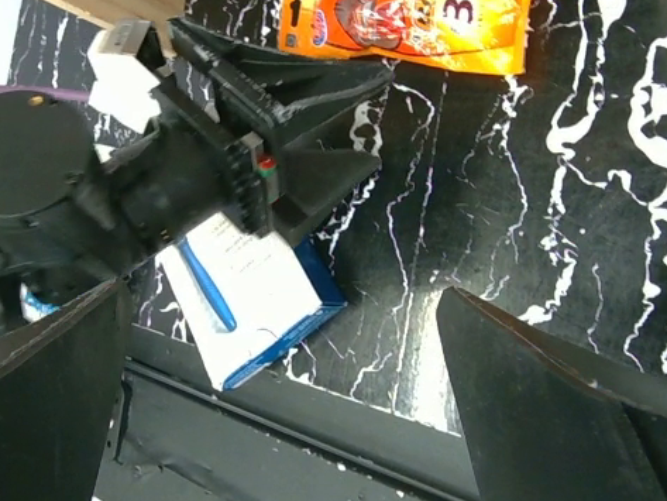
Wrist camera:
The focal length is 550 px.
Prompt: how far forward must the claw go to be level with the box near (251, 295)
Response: 13.1 cm more.

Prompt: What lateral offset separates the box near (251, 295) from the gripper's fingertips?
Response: About 2.1 cm to the left.

